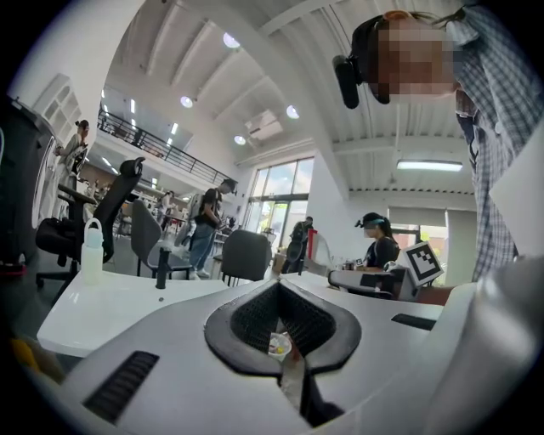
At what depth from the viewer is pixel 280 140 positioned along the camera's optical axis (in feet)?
17.36

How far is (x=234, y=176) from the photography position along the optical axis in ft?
21.60

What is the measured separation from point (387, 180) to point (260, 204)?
4726 millimetres

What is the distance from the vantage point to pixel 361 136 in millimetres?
1636

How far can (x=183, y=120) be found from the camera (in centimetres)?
407.7

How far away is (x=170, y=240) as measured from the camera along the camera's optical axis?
3.13m

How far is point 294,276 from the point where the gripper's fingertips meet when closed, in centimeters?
131.8

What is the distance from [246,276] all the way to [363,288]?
104.4cm

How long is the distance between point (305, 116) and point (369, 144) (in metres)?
1.09

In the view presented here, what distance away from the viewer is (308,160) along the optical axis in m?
5.00

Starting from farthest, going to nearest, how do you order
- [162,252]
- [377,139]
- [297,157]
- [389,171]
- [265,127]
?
[297,157] → [265,127] → [389,171] → [377,139] → [162,252]

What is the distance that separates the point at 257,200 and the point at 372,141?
4925 millimetres

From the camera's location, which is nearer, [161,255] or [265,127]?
[161,255]

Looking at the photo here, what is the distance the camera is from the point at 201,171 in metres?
5.32

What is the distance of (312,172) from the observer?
4409 mm

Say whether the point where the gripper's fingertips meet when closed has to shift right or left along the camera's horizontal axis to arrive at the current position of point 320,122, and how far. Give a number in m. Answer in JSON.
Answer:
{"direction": "right", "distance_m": 0.609}

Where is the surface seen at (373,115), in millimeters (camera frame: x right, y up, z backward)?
(1330, 1375, -1221)

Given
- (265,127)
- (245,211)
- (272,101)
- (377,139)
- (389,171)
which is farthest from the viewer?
(245,211)

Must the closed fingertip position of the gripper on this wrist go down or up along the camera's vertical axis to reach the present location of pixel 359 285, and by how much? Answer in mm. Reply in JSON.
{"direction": "down", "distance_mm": 57}

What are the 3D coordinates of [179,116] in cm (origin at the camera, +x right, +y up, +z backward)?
(-408.0, 424.3, -391.2)

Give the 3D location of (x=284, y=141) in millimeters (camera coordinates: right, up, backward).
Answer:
(379, 3230, -5105)

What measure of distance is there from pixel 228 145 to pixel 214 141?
75.4cm

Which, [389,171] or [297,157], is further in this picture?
[297,157]

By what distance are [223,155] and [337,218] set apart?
233.68 inches

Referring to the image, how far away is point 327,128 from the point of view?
170.1 centimetres

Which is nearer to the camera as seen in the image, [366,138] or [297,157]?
[366,138]

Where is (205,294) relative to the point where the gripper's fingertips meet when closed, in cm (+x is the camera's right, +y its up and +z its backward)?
(-33.5, -31.3, -39.3)
